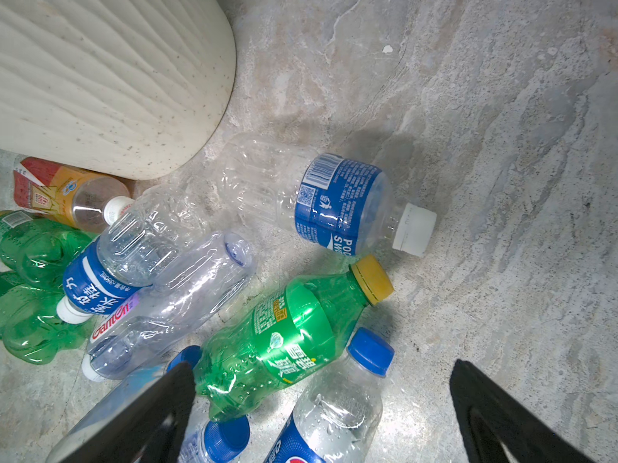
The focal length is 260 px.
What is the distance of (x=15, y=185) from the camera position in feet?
0.927

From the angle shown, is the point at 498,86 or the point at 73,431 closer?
the point at 498,86

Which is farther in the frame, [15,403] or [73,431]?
[15,403]

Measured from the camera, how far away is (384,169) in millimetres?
218

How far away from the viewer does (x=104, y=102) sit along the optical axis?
0.192 metres

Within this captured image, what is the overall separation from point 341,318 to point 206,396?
0.111 metres

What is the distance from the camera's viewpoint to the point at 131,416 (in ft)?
0.232

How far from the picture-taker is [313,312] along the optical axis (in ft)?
0.557

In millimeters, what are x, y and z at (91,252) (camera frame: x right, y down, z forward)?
(-185, 17, 233)

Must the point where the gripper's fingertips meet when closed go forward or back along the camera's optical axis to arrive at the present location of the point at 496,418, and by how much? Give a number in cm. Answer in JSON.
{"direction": "back", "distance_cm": 2.6}

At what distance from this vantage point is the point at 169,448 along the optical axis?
0.085m

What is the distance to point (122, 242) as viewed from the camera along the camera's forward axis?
226 mm

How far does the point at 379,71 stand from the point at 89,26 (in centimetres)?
20.6

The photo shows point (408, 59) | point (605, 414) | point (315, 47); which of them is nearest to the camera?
point (605, 414)

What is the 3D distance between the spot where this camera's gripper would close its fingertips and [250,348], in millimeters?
96

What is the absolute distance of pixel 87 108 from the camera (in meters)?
0.189

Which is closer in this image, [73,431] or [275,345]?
[275,345]

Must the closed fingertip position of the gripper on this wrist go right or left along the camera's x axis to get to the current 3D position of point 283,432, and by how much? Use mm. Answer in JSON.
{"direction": "left", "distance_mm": 21}

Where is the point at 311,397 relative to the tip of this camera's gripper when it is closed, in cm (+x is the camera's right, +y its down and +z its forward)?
(-0.2, 5.3, 7.9)

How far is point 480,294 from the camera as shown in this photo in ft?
0.612

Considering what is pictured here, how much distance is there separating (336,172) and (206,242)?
12.2 cm

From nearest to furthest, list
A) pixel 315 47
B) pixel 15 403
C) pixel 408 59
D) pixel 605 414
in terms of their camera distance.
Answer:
pixel 605 414
pixel 408 59
pixel 315 47
pixel 15 403

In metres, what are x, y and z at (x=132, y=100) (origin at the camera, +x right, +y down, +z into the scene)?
(-0.133, -0.094, 0.204)

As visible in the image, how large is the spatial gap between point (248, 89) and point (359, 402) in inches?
11.06

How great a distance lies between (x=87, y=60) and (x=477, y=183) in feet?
0.909

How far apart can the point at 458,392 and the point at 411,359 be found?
0.121 metres

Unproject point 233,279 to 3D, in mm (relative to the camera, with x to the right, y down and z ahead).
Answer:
(-61, 38, 221)
